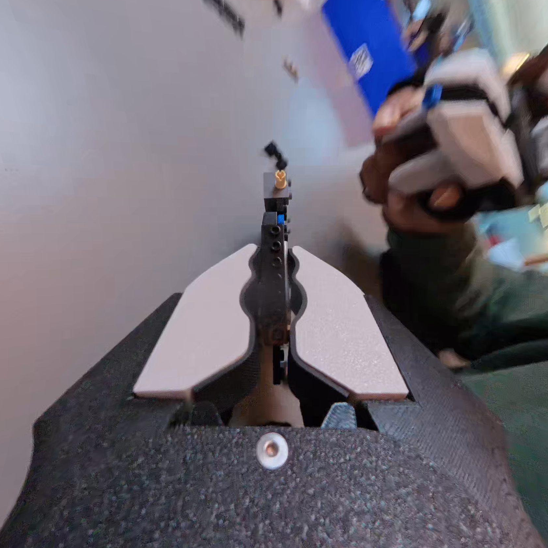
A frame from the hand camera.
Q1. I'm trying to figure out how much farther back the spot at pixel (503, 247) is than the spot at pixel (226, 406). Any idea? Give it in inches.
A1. That's about 157.2 inches.

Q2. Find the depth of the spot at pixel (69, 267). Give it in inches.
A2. Close to 4.0 inches.

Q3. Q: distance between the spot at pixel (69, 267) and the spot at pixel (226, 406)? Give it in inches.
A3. It's about 3.2 inches.

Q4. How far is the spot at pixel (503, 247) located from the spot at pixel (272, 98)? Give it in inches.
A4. Best guess: 206.2 inches.

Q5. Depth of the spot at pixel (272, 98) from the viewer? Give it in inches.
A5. Looks like 9.9 inches.

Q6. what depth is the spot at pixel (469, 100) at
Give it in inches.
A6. The camera is 4.6 inches from the spot at pixel (469, 100).

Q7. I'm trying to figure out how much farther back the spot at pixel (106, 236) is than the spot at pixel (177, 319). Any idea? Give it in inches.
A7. Estimated 1.2 inches.

